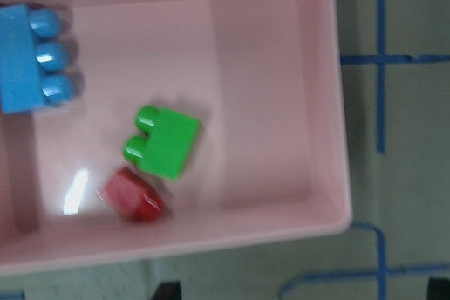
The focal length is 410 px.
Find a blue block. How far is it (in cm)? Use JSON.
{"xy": [24, 60], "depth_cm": 36.8}
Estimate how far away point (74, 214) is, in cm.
40.8
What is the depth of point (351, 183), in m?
0.44
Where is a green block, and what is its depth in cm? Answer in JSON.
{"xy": [159, 153], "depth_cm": 38.1}
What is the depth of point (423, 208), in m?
0.45
